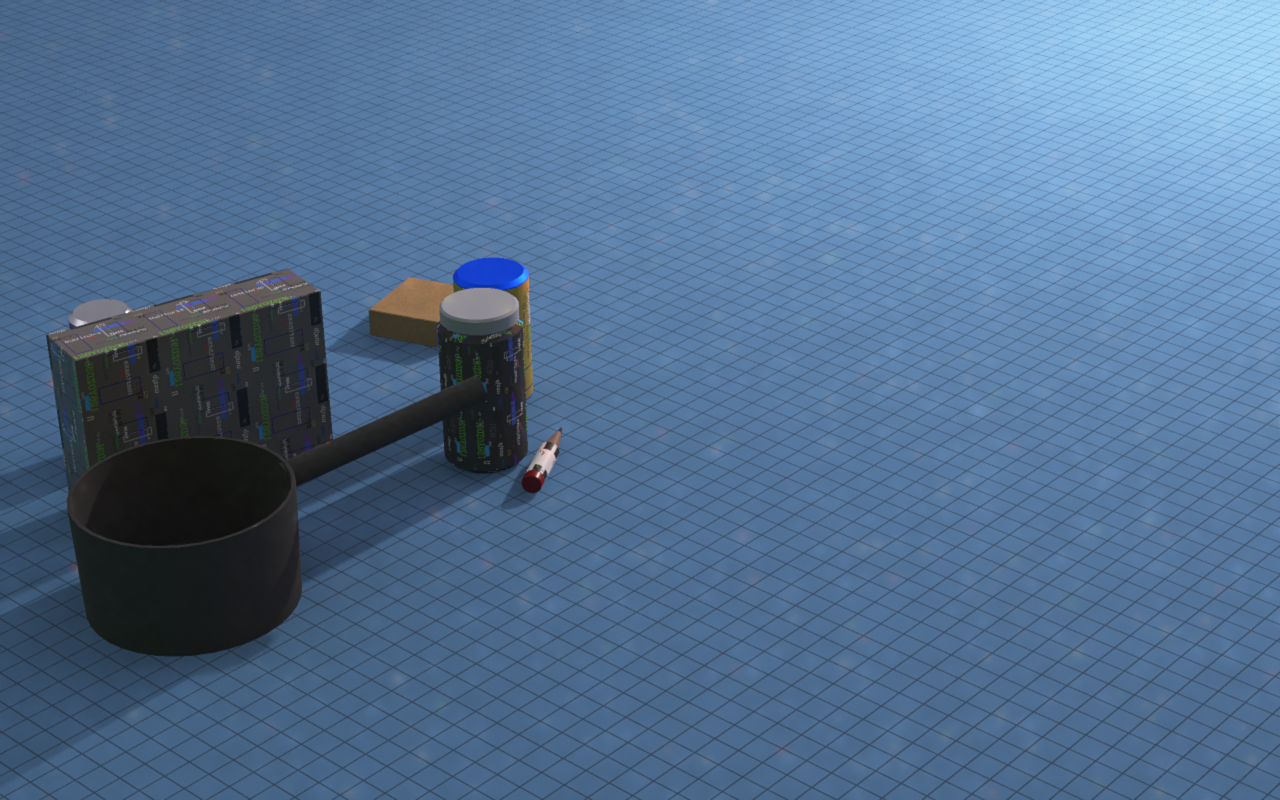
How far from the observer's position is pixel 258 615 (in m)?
1.756

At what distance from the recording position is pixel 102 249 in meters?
2.410

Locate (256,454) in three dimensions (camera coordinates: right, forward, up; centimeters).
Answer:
(-29.9, 183.6, -4.2)

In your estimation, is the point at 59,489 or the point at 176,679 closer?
the point at 176,679

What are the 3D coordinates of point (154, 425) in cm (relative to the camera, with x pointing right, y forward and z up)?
(-39.0, 189.2, -2.0)

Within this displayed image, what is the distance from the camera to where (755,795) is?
5.201ft

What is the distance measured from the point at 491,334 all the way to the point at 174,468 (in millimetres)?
276

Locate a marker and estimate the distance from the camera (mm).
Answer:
(542,464), 1962 mm

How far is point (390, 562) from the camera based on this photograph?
6.096 feet

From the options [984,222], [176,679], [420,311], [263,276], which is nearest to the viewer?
[176,679]

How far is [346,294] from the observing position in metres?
2.305

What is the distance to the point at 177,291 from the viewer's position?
7.599ft

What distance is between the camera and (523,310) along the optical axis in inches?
80.80

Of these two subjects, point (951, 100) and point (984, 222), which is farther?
point (951, 100)

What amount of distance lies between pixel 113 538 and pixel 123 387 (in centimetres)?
12.0

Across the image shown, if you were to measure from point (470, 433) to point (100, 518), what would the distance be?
12.39 inches

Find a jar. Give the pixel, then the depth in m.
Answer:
[498, 363], 1.933 m

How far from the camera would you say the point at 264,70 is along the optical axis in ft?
9.468

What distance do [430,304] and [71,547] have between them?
469 mm
